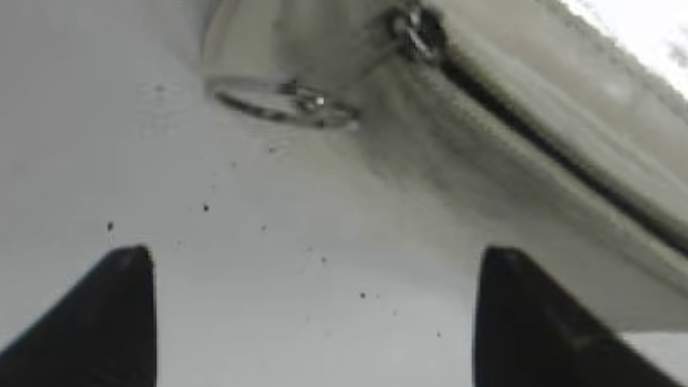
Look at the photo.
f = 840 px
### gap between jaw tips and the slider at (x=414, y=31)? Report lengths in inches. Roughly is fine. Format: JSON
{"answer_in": 2}

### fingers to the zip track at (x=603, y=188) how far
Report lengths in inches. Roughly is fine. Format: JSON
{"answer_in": 2}

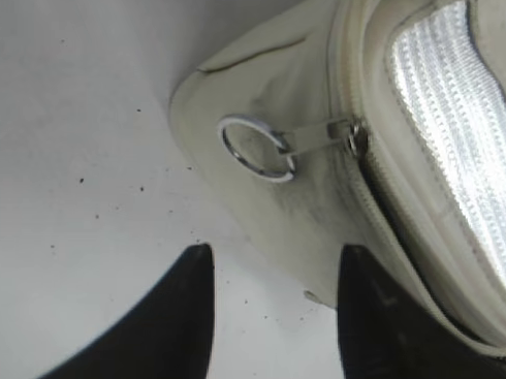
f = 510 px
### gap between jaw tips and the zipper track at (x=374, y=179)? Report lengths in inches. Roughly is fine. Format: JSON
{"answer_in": 2}

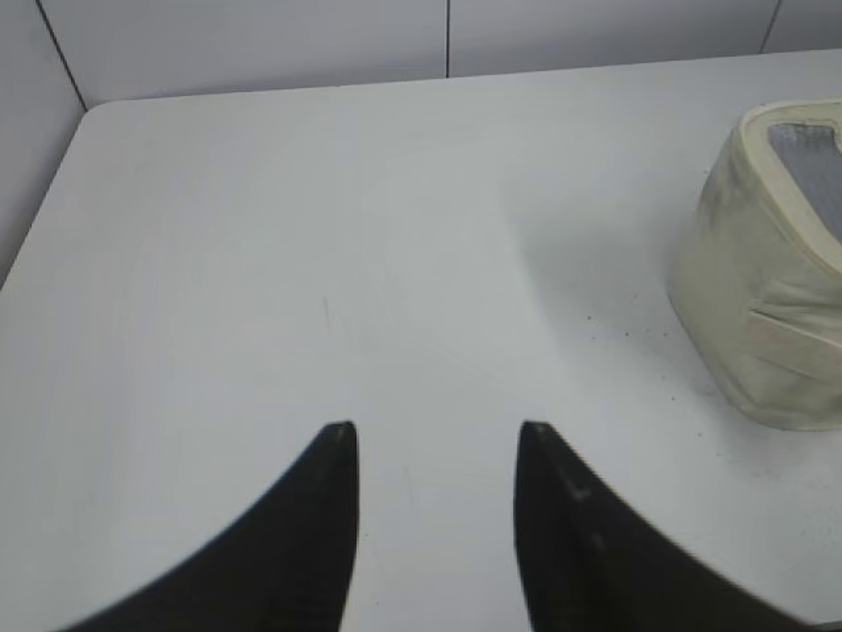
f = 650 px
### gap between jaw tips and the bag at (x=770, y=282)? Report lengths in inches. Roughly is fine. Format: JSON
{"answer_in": 11}

